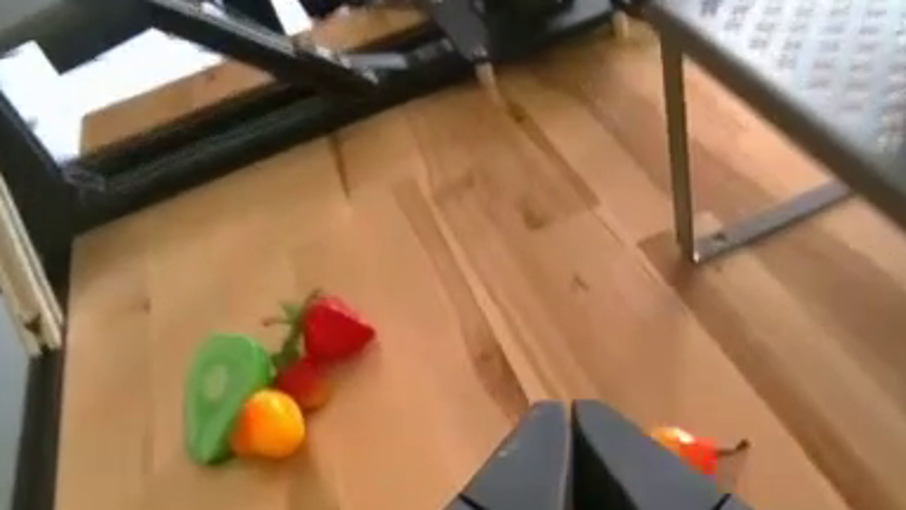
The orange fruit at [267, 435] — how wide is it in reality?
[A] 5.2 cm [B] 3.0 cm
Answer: [B] 3.0 cm
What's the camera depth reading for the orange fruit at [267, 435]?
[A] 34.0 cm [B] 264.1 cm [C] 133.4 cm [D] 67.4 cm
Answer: [A] 34.0 cm
